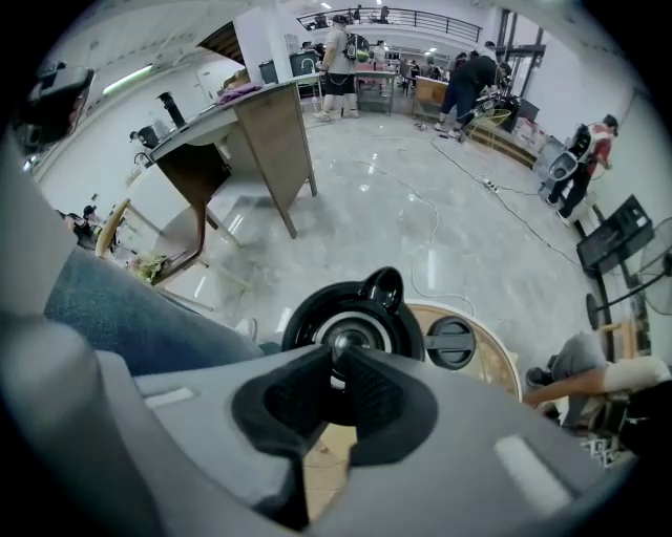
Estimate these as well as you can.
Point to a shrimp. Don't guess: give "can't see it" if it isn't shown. can't see it
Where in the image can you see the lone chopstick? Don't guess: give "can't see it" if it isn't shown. can't see it
